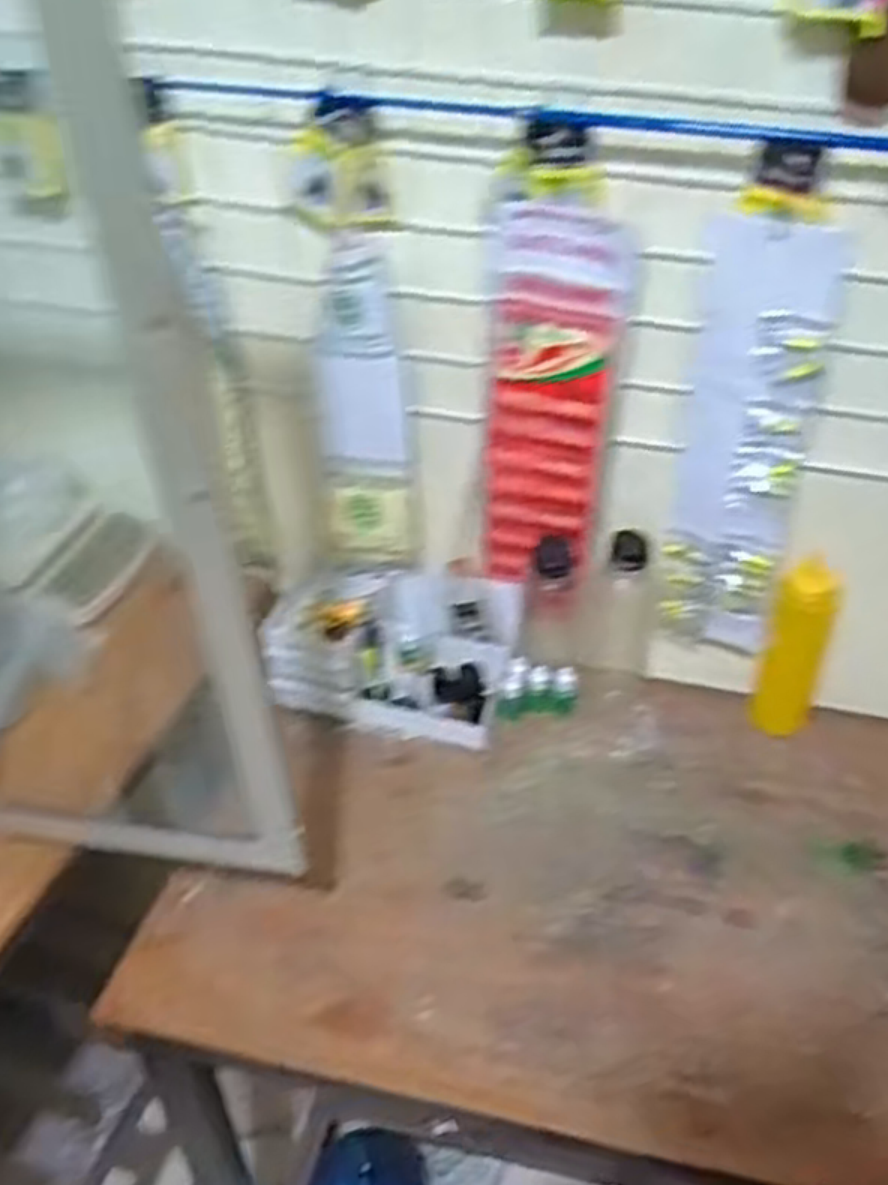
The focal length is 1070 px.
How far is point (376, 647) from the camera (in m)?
1.03
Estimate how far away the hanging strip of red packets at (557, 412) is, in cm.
93.8
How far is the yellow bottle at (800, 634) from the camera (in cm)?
103.7
